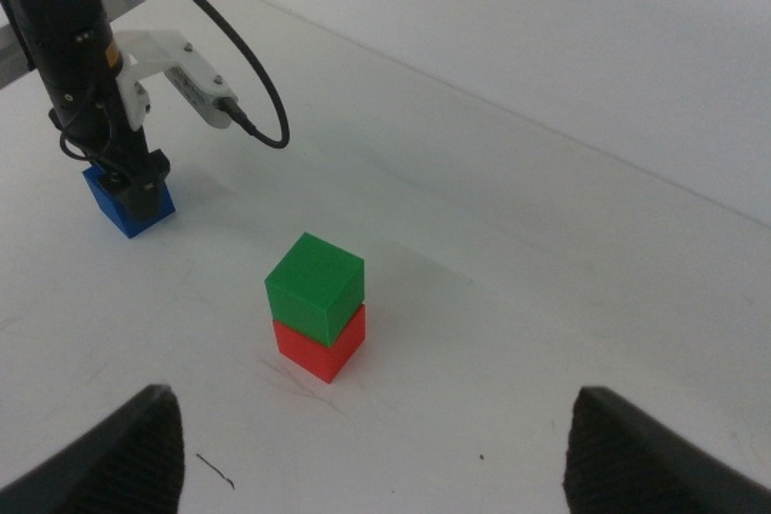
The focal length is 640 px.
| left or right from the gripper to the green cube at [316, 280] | left |
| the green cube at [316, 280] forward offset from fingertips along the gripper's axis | 0.300 meters |
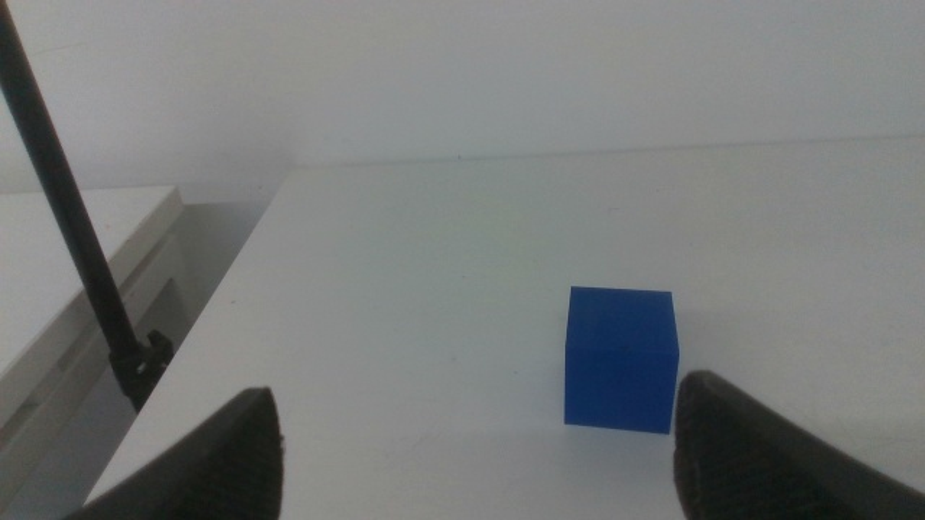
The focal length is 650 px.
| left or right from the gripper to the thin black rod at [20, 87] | left |
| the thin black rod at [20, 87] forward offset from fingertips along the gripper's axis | 0.298 meters |
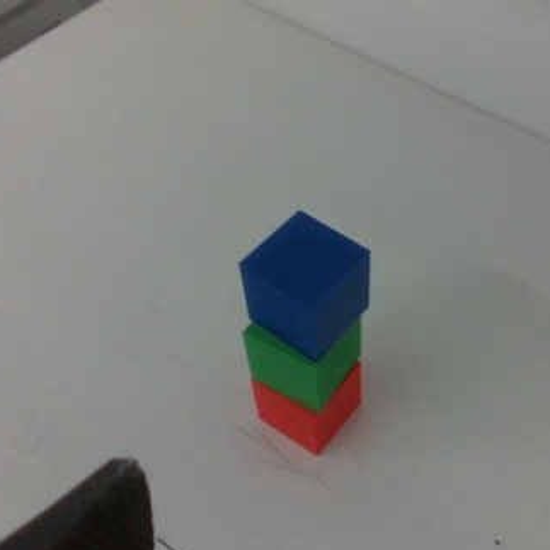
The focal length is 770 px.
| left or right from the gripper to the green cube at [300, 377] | left |
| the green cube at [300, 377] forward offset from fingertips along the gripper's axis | 0.298 meters |
